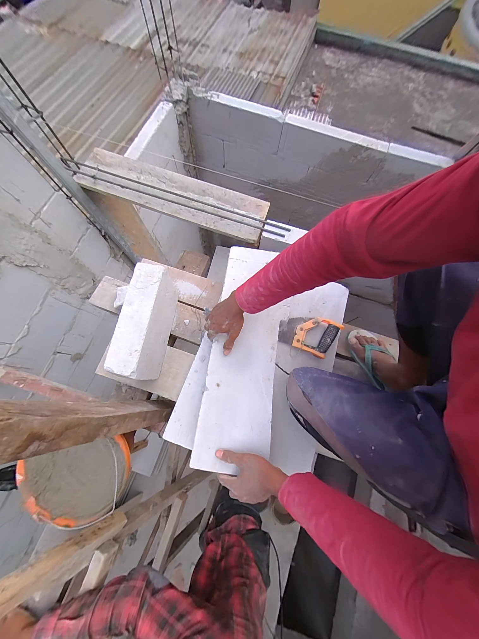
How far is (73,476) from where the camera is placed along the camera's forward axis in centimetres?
49.6

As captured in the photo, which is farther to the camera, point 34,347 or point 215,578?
point 34,347

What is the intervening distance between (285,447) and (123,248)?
125.0 cm

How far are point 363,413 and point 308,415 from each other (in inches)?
4.41

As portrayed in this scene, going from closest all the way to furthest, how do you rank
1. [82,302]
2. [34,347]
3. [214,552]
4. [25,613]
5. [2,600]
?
[2,600] → [25,613] → [214,552] → [34,347] → [82,302]

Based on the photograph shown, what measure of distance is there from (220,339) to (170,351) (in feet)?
0.75

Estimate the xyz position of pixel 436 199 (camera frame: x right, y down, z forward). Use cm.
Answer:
(20.3, -12.4, 21.7)

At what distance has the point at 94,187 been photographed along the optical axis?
32.57 inches

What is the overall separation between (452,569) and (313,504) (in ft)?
0.55

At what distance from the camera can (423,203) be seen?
228 millimetres

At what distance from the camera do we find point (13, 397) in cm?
86.0

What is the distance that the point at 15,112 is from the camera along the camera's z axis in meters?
0.59

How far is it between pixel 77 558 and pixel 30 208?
104.9 cm

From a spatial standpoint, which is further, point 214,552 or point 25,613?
point 214,552

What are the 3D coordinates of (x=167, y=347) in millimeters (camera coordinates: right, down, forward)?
(-235, 92, 689)

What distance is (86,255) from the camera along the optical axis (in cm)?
101.6

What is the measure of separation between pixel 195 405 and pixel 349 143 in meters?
1.59

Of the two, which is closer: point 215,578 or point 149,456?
point 215,578

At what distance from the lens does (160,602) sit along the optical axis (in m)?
0.52

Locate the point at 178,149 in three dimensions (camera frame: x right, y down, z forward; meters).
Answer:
(-0.402, -1.121, 1.391)

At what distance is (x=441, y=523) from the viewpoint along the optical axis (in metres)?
0.34

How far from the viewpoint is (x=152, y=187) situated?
2.613 feet

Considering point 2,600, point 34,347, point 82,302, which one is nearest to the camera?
point 2,600
